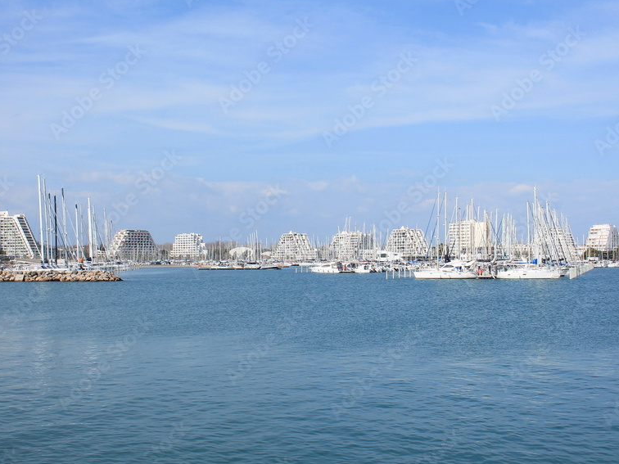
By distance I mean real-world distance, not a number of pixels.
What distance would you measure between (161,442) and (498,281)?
6895 centimetres

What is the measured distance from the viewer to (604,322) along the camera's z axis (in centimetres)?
3544

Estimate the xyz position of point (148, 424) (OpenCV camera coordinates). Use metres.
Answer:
(-3.96, 4.75, 15.82)

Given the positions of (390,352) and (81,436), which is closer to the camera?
(81,436)

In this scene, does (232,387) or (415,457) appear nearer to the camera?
(415,457)

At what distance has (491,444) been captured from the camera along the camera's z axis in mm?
14038

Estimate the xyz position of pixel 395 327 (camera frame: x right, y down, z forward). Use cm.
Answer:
(460, 511, 3405)

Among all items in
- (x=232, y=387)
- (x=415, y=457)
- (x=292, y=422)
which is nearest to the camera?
(x=415, y=457)

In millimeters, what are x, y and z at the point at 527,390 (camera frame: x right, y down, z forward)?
(6381, 4651, 18694)

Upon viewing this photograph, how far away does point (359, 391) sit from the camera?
18.9m

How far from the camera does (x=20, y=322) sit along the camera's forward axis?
38068 millimetres

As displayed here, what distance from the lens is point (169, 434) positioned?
15.0m

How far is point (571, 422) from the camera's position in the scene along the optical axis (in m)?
15.5

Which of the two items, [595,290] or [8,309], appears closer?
[8,309]

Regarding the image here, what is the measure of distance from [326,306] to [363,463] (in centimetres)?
3561

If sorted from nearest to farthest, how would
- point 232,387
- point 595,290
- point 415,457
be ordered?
point 415,457 → point 232,387 → point 595,290

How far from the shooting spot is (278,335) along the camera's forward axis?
3106cm

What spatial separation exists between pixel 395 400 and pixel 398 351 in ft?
26.9

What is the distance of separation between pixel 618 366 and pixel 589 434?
8.70 m

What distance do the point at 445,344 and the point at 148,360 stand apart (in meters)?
12.4

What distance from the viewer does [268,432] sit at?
15.1 metres

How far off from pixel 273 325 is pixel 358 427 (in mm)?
20631

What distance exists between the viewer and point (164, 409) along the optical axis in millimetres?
17057
